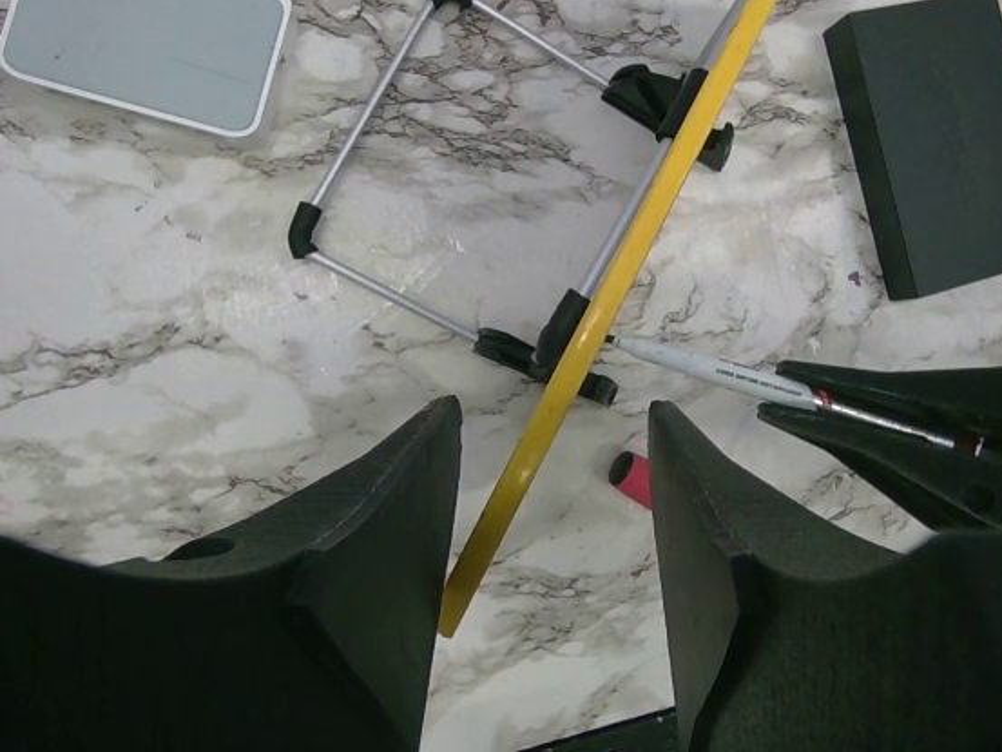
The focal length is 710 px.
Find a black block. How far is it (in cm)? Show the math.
Position in the image: (924, 71)
Endpoints: (907, 3), (975, 280)
Size in pixels = √((975 - 907)² + (280 - 3)²) = 285 px
Real size ≈ 15.6 cm
Distance from the camera = focal length · real size / size in pixels = 710 · 15.6 / 285 = 38.9 cm
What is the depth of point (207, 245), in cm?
32.4
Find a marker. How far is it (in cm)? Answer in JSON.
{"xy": [758, 385], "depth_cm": 25.3}
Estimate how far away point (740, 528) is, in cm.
8.1
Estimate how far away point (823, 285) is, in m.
0.40
